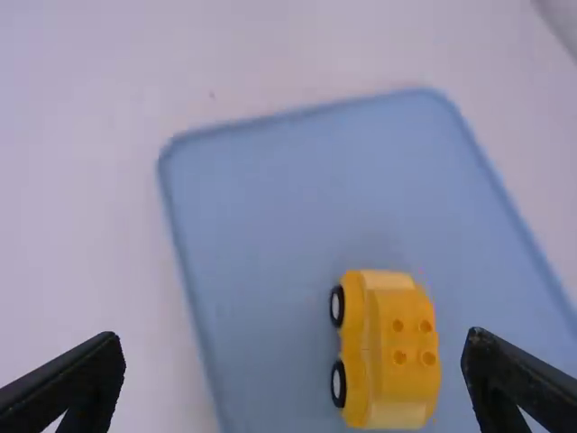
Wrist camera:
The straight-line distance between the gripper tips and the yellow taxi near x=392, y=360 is 9.8 centimetres.
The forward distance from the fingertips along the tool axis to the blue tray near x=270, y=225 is 15.7 centimetres.
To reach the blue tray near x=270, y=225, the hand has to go left.
